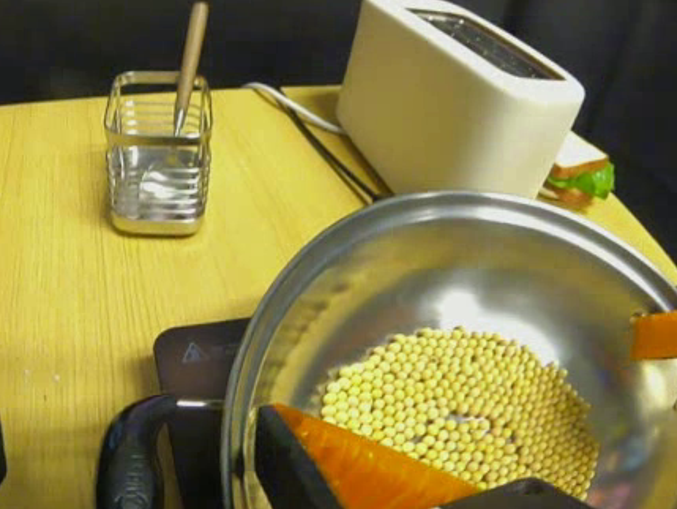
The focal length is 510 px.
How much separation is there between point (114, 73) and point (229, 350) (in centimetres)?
52.3

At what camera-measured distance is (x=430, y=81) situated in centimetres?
38.1

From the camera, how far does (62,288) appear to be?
0.310 meters

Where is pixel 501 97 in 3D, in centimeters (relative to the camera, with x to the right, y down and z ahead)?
(12.4, -11.5, 33.5)

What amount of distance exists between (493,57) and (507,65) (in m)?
0.016

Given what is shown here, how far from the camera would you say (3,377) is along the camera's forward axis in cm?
25.0

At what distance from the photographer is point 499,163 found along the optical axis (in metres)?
0.370

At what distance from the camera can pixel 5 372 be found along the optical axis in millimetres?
254

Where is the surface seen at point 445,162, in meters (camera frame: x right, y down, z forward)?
(0.088, -0.077, 0.390)

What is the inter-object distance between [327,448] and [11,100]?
2.124 feet

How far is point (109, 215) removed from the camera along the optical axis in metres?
0.371

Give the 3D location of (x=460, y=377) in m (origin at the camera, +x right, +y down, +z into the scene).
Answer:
(0.071, 0.074, 0.266)

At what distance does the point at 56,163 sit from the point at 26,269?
14.6 centimetres

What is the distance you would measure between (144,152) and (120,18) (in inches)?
13.86

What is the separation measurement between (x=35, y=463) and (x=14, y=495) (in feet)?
0.082

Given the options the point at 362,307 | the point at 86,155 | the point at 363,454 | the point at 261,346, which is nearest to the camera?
the point at 363,454

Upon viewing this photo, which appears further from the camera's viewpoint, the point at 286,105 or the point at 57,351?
the point at 286,105

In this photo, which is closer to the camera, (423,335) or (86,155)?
(423,335)

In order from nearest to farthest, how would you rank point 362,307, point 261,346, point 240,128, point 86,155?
point 261,346, point 362,307, point 86,155, point 240,128

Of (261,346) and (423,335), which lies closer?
(261,346)

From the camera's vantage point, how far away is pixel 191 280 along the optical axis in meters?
0.347

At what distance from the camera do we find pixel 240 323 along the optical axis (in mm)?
269

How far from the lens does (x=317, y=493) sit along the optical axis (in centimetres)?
10.9
